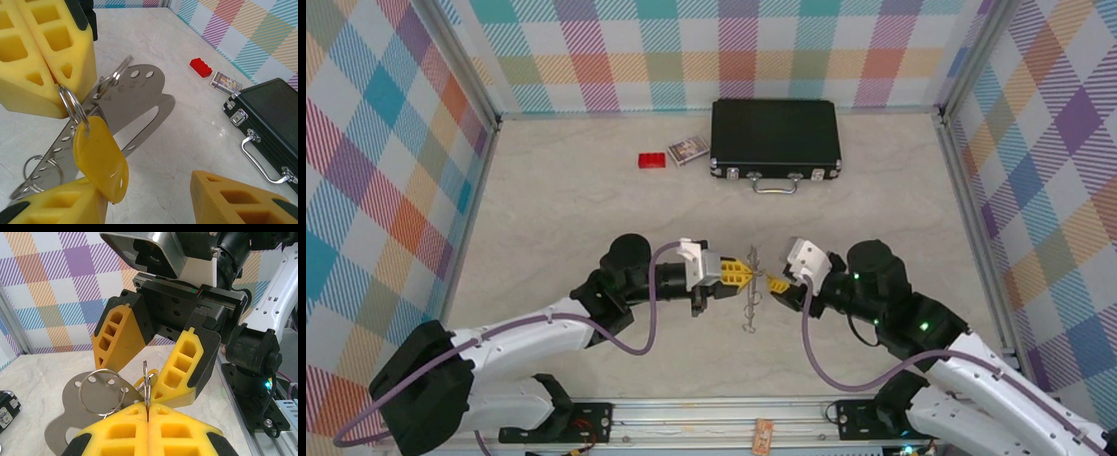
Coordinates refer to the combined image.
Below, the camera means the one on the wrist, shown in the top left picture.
Q: For the gripper to line up with the yellow-headed key @ (x=100, y=159), what vertical move in the end effector's frame is needed? A rough figure will do.
A: up: 2 centimetres
Q: For the black case @ (x=270, y=107), what's the left/right correction for the gripper? A rough figure will do.
A: right: 28 centimetres
Q: Lateral offset, tool tip to the yellow-headed key @ (x=100, y=159)? A rough figure will do.
A: left: 2 centimetres
